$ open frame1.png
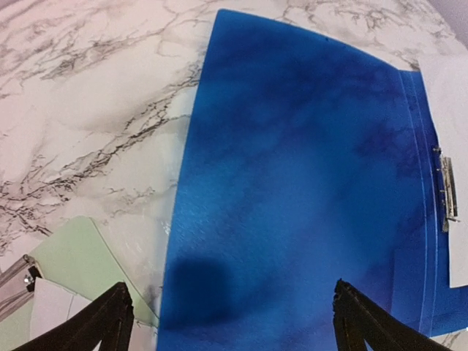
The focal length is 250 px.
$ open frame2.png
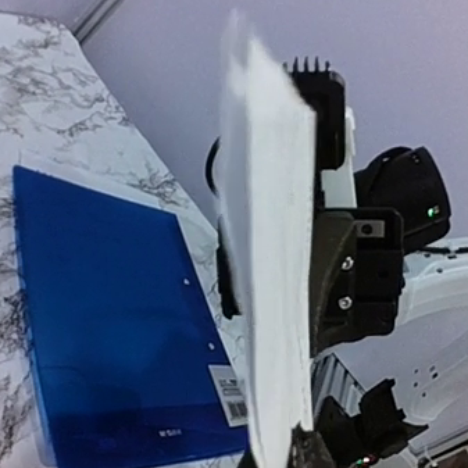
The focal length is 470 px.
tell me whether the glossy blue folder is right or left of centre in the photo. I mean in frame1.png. right
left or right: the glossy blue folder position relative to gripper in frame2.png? left
